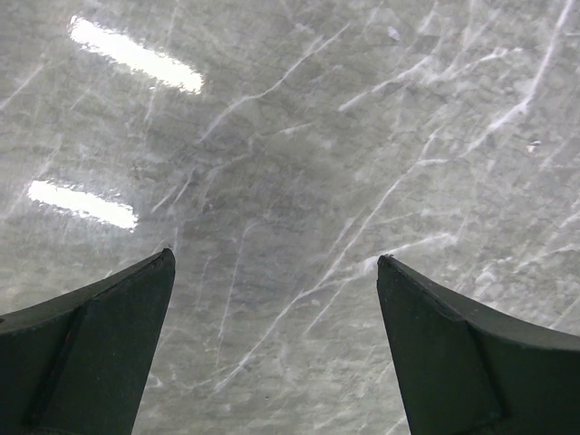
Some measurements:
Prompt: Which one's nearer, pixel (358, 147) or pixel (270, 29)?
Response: pixel (270, 29)

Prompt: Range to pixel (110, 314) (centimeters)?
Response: 9.8

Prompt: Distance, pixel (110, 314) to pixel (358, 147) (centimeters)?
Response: 21.6

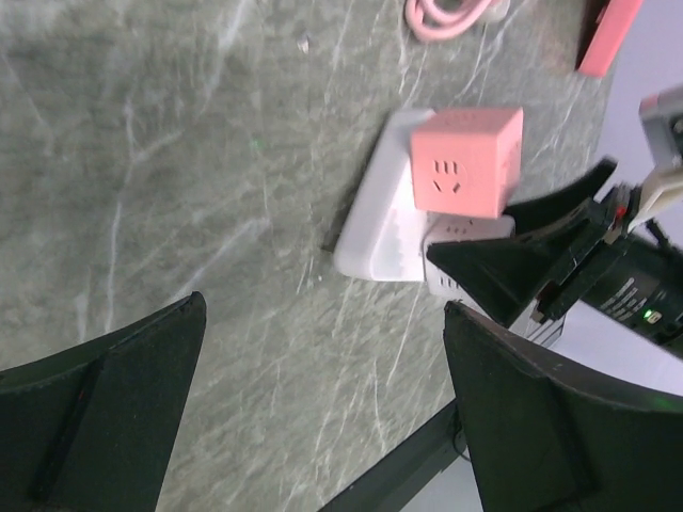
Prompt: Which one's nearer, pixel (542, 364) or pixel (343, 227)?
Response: pixel (542, 364)

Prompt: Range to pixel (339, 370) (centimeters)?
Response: 36.8

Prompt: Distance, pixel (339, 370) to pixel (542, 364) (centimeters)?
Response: 29.3

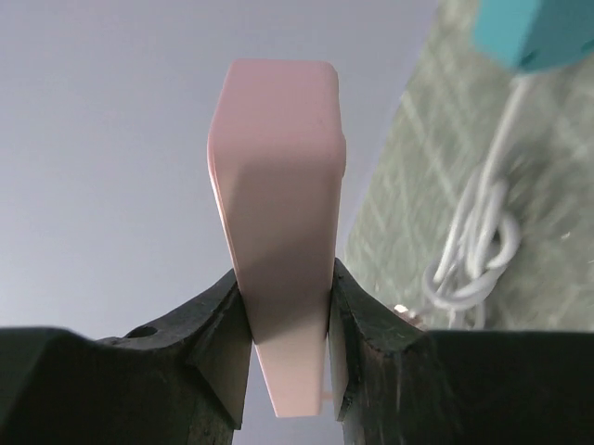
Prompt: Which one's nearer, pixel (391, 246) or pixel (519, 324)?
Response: pixel (519, 324)

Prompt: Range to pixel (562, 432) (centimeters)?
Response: 2.8

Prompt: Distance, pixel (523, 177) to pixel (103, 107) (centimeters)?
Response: 28.9

